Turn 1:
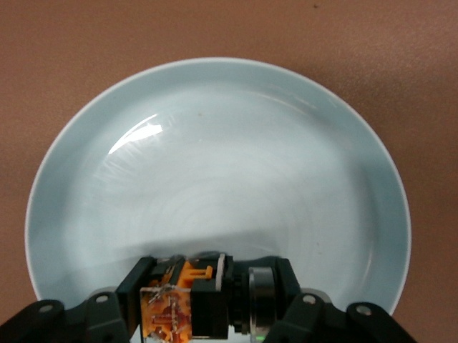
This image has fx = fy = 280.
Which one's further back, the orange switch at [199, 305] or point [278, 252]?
point [278, 252]
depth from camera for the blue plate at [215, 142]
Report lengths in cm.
roughly 14.0 centimeters
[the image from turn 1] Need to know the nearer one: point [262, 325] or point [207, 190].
point [262, 325]
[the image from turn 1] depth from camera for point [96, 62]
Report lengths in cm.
roughly 13.6 centimeters
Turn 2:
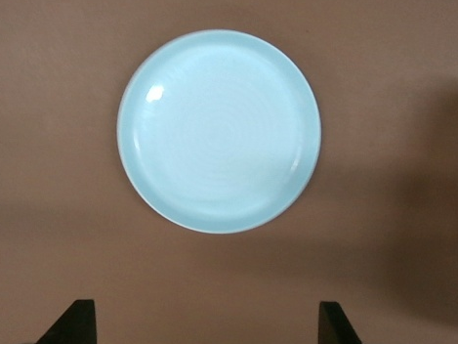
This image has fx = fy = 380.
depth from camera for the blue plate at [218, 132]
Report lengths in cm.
roughly 36.5 centimeters
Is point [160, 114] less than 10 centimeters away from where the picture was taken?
no
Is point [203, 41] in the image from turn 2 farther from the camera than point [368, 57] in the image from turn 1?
yes
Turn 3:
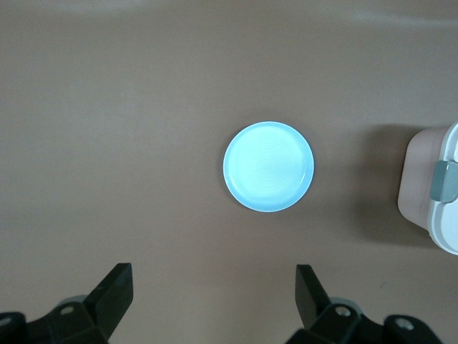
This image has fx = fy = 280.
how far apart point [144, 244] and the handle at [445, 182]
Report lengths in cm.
roughly 57.2 centimeters
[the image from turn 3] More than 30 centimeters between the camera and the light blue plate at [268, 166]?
yes
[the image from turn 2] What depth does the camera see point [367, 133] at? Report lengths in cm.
roughly 37.6 centimeters
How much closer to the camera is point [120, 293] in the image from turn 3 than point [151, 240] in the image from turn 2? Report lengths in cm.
24.5 centimeters
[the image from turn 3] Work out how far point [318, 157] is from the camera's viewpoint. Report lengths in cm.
roughly 58.7 centimeters
